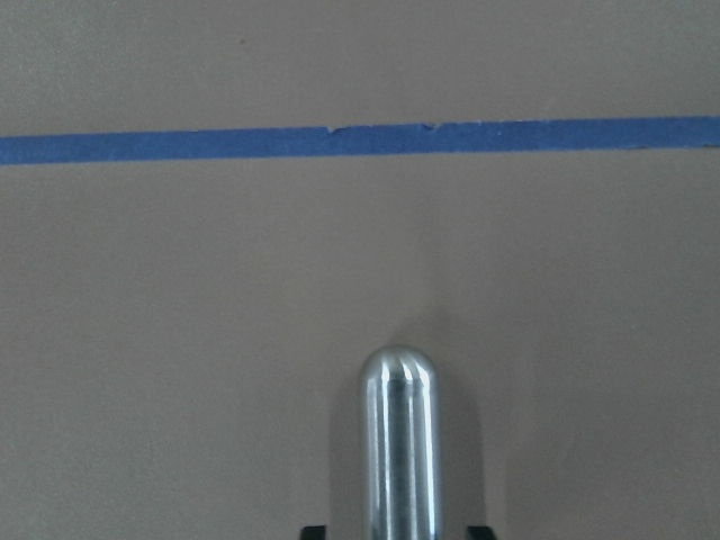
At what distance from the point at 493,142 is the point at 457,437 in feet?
0.310

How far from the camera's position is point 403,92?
168 millimetres

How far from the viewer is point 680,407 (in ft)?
0.531

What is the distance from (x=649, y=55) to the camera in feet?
0.532

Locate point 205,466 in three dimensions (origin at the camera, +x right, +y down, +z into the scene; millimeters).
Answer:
(-51, 63, 172)

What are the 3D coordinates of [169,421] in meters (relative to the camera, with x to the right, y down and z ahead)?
(-0.063, 0.049, 0.173)

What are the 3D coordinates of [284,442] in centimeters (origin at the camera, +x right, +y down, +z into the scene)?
(-2.5, 5.5, 16.9)

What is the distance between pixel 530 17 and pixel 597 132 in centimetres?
4.2

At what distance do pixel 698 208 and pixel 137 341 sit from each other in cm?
18.5

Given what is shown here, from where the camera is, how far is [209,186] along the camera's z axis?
174 mm

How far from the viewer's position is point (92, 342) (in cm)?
17.7

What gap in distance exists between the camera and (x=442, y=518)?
163 mm

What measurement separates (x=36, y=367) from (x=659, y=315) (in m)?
0.205

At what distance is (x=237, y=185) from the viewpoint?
173mm

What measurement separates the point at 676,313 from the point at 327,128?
12.4 centimetres

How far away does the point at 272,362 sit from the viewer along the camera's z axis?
0.170 meters

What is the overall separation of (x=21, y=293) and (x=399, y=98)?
144 mm

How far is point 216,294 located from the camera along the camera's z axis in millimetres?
173
